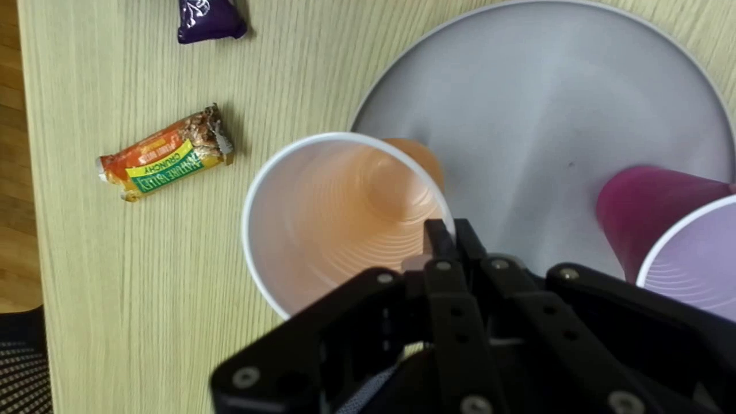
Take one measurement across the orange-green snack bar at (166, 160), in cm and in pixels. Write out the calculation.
True span ≈ 4.0 cm
Opposite edges: (154, 133), (175, 180)
Span in the image = √((175 - 154)² + (180 - 133)²) = 51 px
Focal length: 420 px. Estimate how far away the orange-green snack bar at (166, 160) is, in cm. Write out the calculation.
Distance from the camera = focal length × true span / span in the image = 420 × 4.0 / 51 = 32.9 cm
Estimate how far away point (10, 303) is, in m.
1.56
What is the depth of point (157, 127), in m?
0.36
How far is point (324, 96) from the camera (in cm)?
31.9
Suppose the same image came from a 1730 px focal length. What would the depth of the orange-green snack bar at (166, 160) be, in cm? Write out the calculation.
Distance from the camera = focal length × true span / span in the image = 1730 × 4.0 / 51 = 135.7 cm
